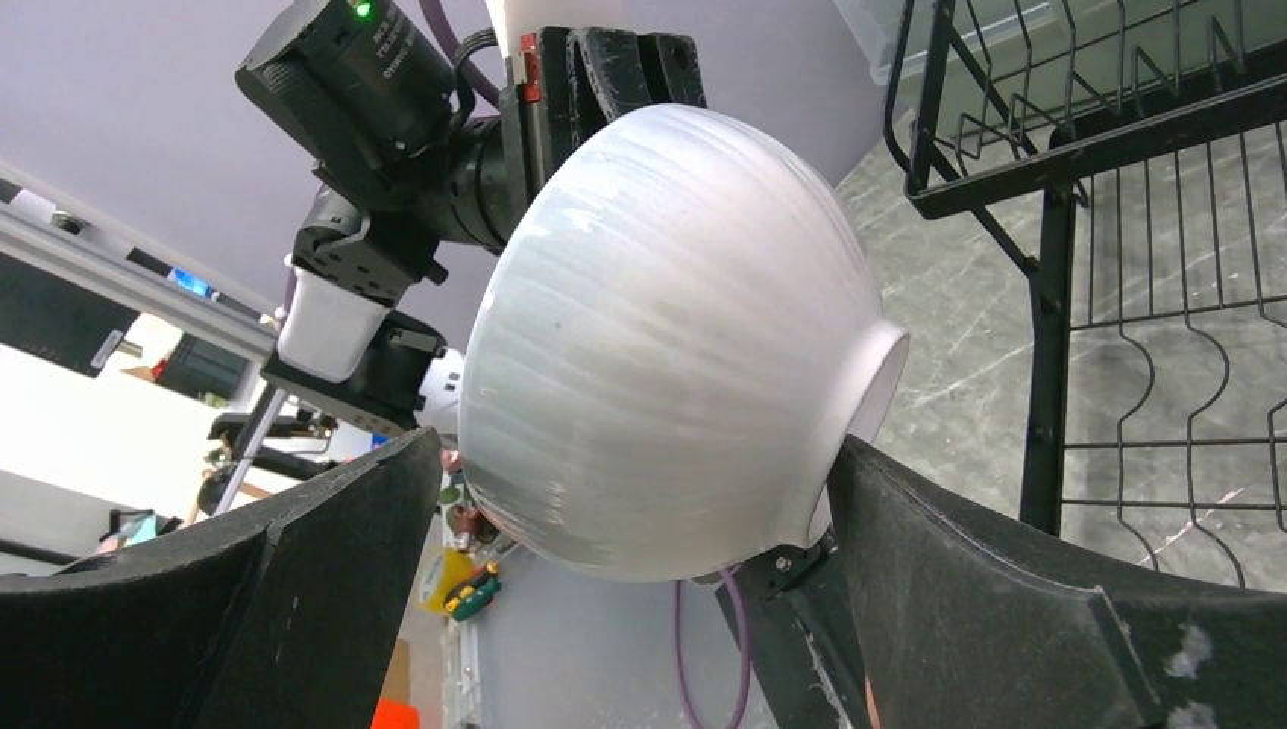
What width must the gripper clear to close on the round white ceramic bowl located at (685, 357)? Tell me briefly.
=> I'd say 73 millimeters.
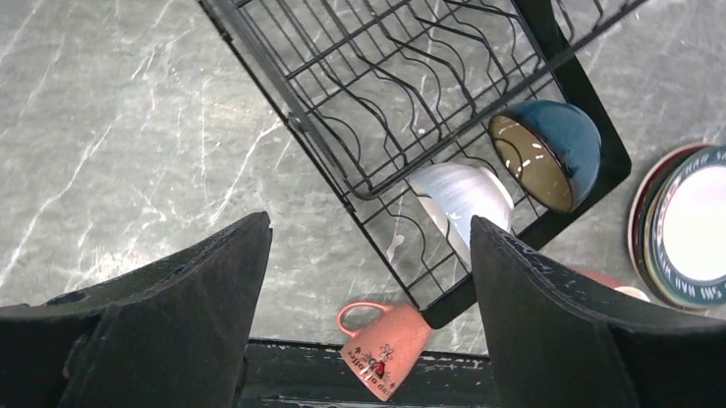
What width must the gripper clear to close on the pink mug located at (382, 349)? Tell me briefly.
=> I'd say 97 millimeters.
